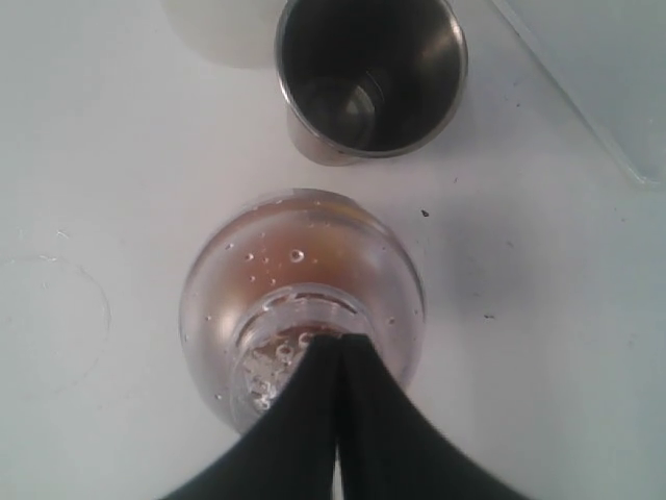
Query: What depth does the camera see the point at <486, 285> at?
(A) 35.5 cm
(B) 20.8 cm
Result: A
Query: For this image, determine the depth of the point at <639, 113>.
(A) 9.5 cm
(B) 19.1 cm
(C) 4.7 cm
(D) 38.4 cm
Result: D
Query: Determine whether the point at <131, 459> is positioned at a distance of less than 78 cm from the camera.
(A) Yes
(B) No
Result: A
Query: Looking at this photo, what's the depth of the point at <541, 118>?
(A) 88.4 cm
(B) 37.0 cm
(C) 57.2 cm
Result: B
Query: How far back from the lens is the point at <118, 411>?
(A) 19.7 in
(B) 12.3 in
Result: B
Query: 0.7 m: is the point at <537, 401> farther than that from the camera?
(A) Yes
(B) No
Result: B
